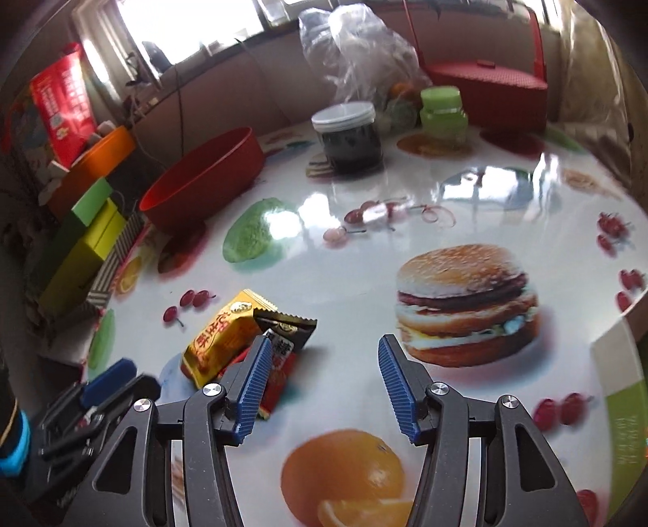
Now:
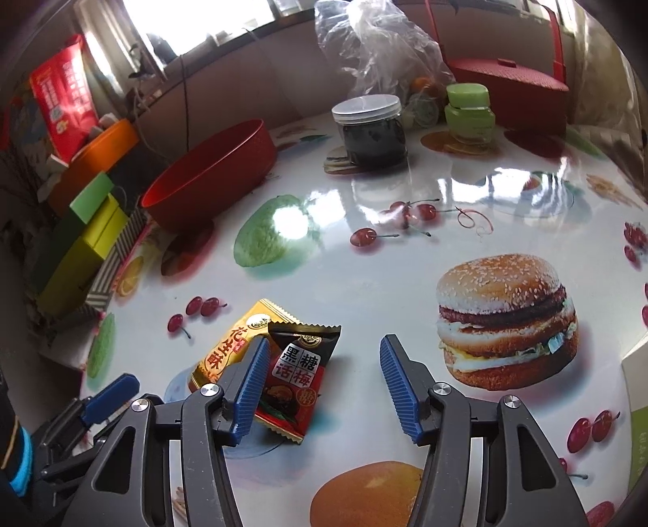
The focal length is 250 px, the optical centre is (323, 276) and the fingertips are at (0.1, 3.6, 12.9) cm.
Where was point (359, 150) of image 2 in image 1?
[337, 155]
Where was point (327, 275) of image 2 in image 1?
[302, 268]
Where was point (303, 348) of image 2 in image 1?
[279, 334]
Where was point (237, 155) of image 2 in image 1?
[227, 161]
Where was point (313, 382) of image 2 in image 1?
[284, 366]
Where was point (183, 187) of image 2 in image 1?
[178, 192]
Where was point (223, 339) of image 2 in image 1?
[210, 322]
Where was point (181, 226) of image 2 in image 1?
[176, 227]
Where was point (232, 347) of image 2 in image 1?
[217, 328]
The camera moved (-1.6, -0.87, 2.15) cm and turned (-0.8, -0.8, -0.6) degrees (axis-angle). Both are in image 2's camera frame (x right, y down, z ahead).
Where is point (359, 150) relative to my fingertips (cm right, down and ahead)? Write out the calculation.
Match in image 1: (337, 155)
Lens distortion: too large to triangulate
Depth by eye: about 22.6 cm
Right of the camera: about 3.7 cm
Down from the camera: about -12.6 cm
From the fingertips = (right, down, depth) - fingertips = (3.7, -12.6, 22.6) - (0.1, 3.6, 12.9) = (3.6, -16.2, 9.7) cm
Between the fingers? no
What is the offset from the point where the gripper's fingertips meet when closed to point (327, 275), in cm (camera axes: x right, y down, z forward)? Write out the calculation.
Match in image 1: (302, 268)
Lens distortion: small
With the camera's turn undone = (302, 268) rotated by (0.8, 0.8, 0.6) degrees = (306, 264)
Parallax in x = 306 - 327 = -21 px
Pixels from centre = 306 - 323 = -17 px
Depth = (focal length * move right - pixels from centre * move ahead) / parallax = (250 * (-1.6) - (-17) * 2.15) / (-21) = (-400 - (-36.55)) / (-21) = -363.45 / (-21) = 17.3 cm
Right of the camera = (x - centre x) * depth / focal length = (327 - 323) * 17.3 / 250 = 0.3 cm
Down from the camera = (y - centre y) * depth / focal length = (275 - 276) * 17.3 / 250 = -0.1 cm
From the fingertips = (right, down, depth) - fingertips = (0.3, -0.1, 17.3) - (0.1, 3.6, 12.9) = (0.2, -3.7, 4.4) cm
Between the fingers? no
